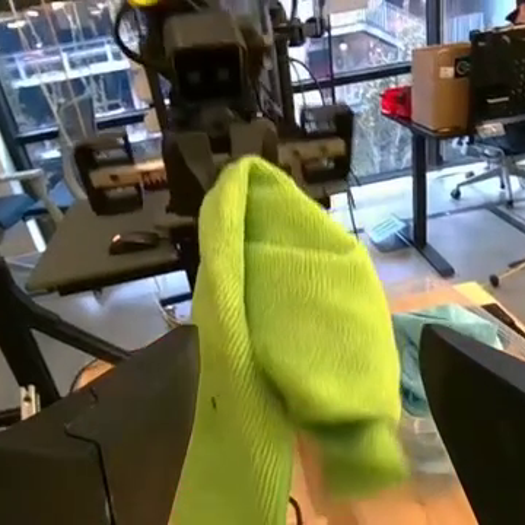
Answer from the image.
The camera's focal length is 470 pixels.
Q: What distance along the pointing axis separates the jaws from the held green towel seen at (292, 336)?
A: approximately 1.4in
